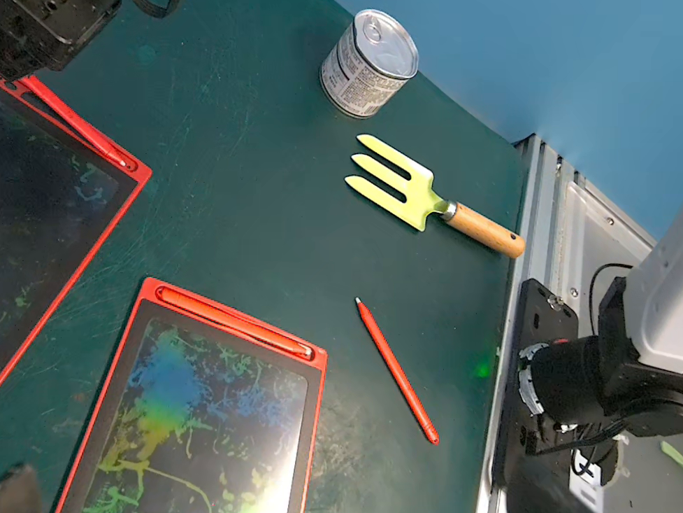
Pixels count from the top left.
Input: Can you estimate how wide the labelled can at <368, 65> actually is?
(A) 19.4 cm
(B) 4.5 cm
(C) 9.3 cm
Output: (C)
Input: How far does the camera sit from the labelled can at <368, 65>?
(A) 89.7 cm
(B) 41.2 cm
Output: (B)
